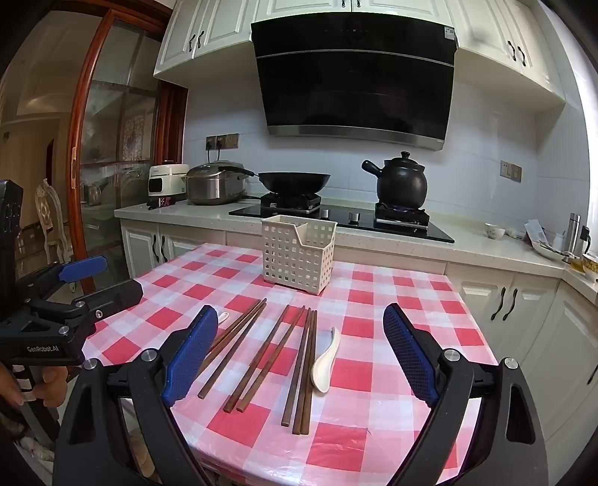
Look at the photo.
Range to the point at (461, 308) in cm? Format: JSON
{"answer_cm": 42.4}
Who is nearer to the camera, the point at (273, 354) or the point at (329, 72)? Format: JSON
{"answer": "point at (273, 354)"}
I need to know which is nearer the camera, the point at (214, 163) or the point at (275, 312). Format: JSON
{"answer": "point at (275, 312)"}
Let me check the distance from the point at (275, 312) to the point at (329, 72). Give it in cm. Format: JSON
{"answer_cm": 99.1}
